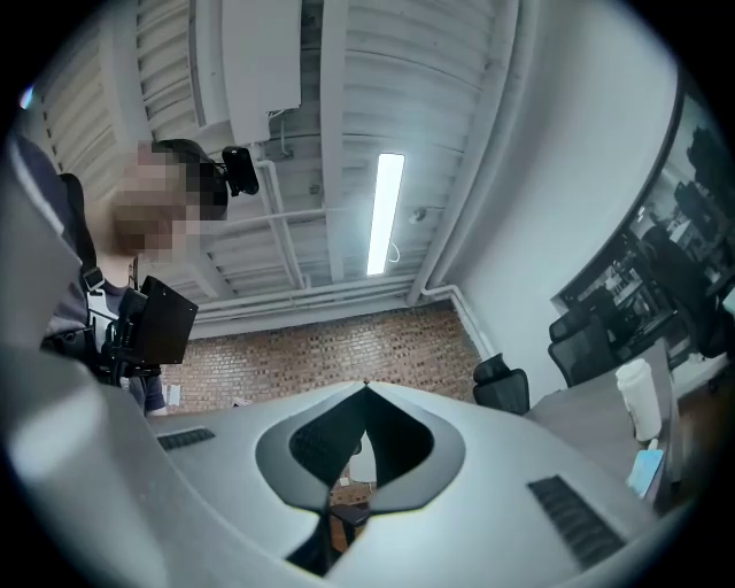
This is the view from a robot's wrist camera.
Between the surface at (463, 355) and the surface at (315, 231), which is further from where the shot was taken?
That would be the surface at (463, 355).
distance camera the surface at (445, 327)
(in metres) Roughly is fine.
About 2.5 m.
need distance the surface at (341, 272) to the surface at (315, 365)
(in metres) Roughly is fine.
Somewhere around 1.2 m.
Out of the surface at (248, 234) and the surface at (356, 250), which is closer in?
It looks like the surface at (248, 234) is nearer.
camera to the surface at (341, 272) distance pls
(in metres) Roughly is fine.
2.1 m or so.
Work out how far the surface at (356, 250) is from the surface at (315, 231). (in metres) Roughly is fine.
The distance is about 0.6 m.
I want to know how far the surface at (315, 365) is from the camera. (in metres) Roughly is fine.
I'd estimate 2.0 m.
